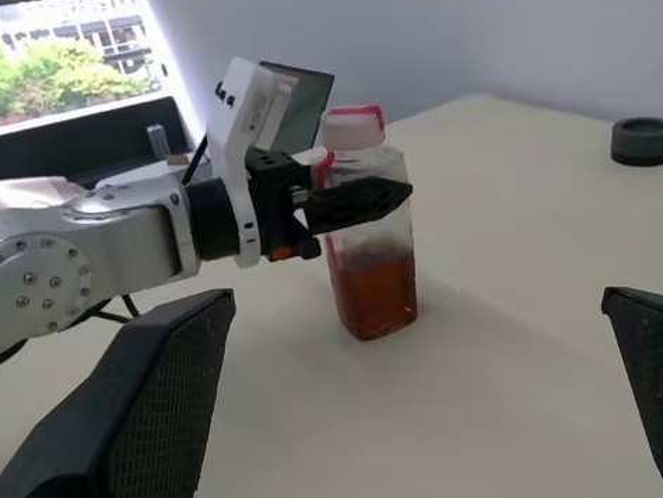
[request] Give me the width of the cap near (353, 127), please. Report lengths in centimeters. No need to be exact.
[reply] About 4 cm, judging by the image.
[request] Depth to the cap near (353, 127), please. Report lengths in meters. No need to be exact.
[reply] The cap near (353, 127) sits about 0.34 m away.
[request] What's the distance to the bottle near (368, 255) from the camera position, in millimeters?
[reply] 364 mm from the camera.
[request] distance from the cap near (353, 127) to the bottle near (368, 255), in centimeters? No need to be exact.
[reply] Roughly 8 cm in a straight line.
